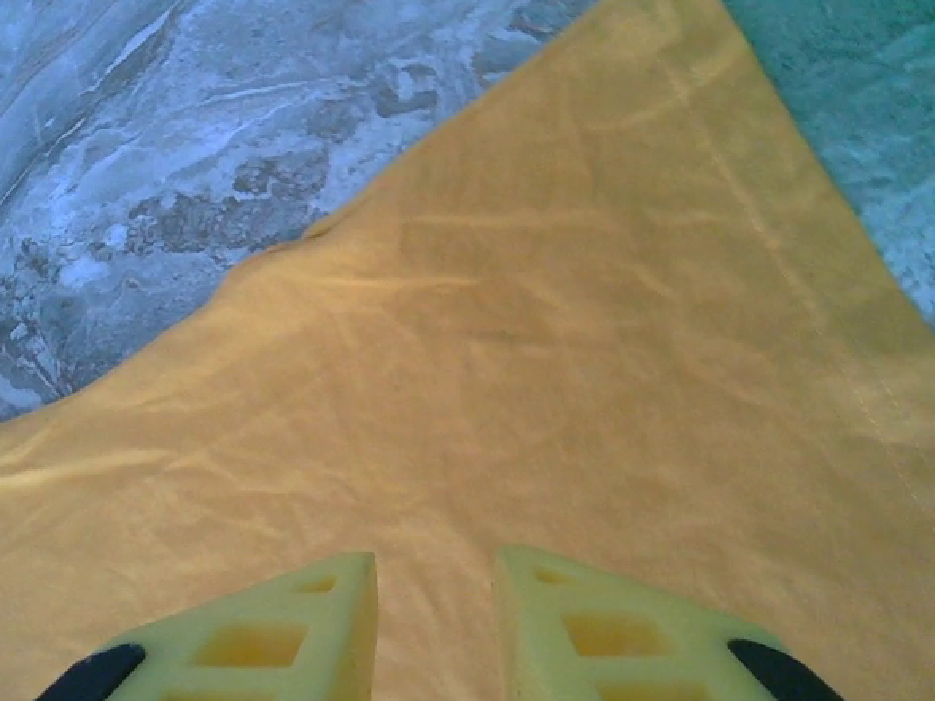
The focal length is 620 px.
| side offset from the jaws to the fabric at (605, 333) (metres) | 0.05 right |
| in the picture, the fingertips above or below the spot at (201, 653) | above |
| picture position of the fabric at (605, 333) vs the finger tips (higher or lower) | higher |
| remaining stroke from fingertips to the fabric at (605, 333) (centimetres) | 10 |
